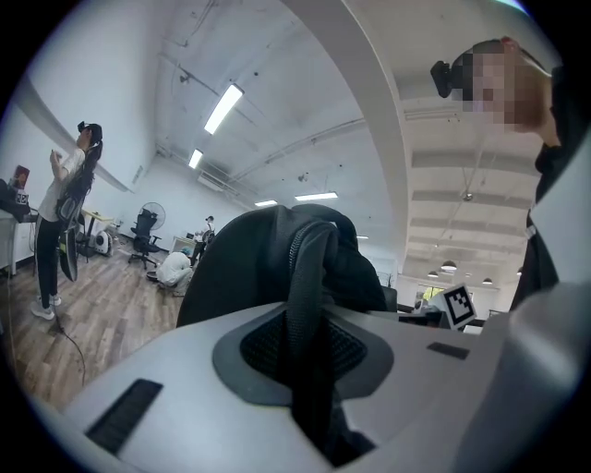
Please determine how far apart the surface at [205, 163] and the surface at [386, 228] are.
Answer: Approximately 7.55 meters.
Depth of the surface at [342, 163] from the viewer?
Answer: Approximately 3.03 meters.
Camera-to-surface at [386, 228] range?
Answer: Approximately 5.53 meters.
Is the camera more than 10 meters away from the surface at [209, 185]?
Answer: No.
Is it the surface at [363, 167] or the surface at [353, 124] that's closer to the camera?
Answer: The surface at [353, 124].
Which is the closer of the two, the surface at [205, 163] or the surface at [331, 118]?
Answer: The surface at [331, 118].
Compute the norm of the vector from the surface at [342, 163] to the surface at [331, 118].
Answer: Approximately 1.25 meters.
